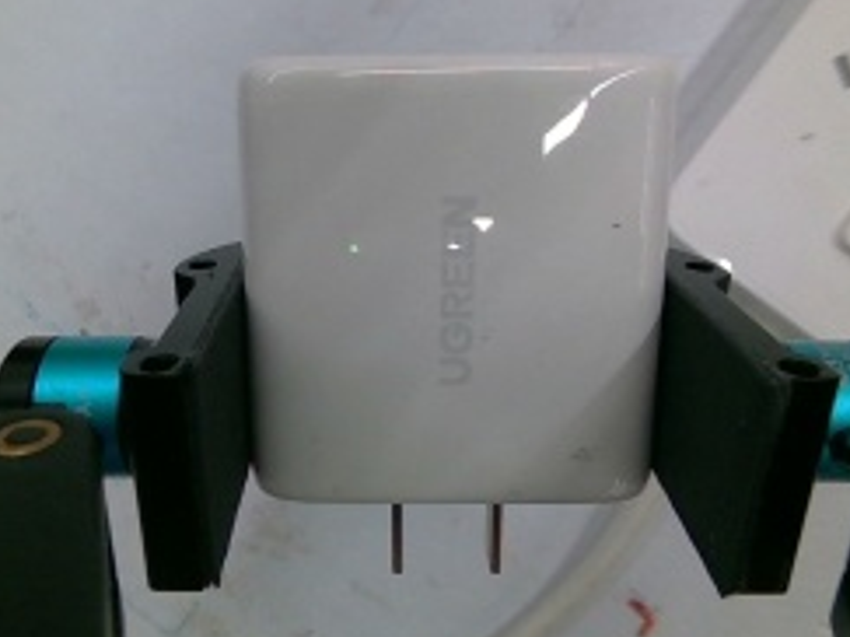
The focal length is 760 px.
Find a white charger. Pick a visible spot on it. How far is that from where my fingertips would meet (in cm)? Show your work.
Where the fingertips would meet: pixel (439, 344), depth ≈ 11.4 cm
White charger: pixel (459, 176), depth ≈ 8.8 cm
Ahead = object depth - fingertip depth = 8.8 - 11.4 = -2.6 cm
Right of the fingertips ≈ 0.0 cm
Down from the fingertips ≈ -2.1 cm
Distance = √(ahead² + right² + down²) = √((-2.6)² + 0.0² + (-2.1)²) = 3.3 cm
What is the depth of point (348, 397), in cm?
9.5
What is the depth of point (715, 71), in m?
0.202
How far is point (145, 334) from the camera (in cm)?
21.9
